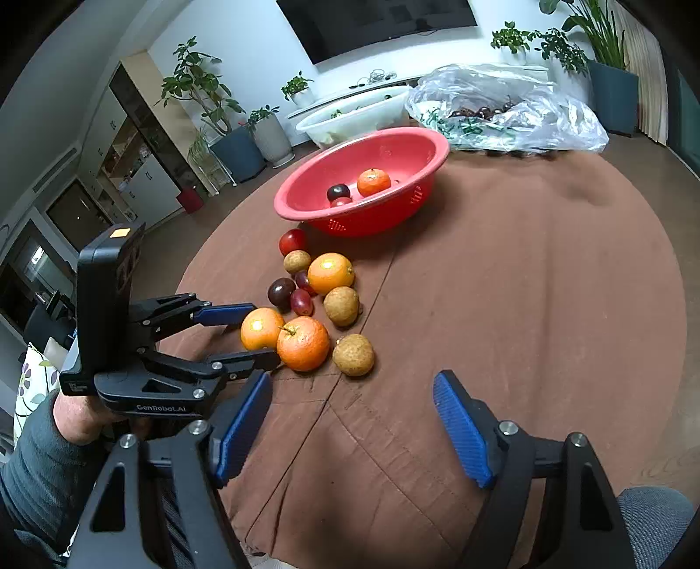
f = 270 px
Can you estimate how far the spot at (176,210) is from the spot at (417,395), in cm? 398.9
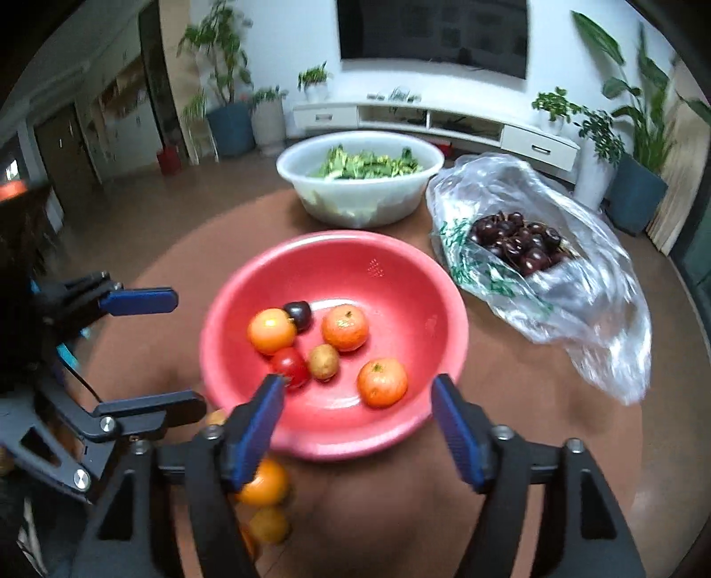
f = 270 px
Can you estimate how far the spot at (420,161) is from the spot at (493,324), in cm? 27.9
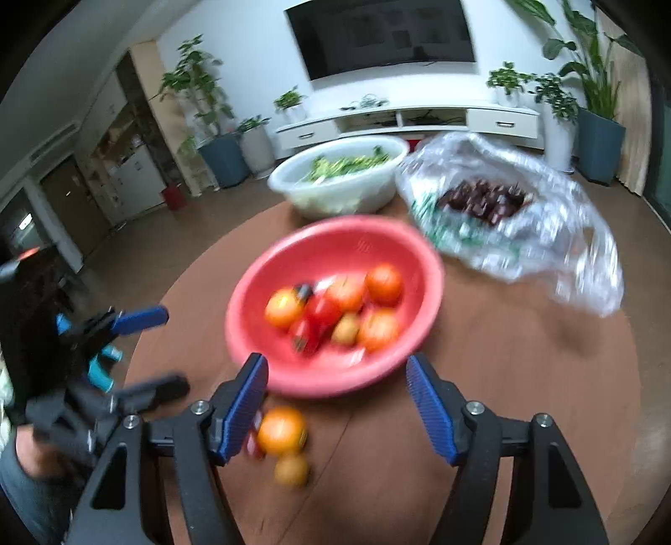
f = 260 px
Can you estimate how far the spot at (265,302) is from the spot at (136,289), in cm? 194.4
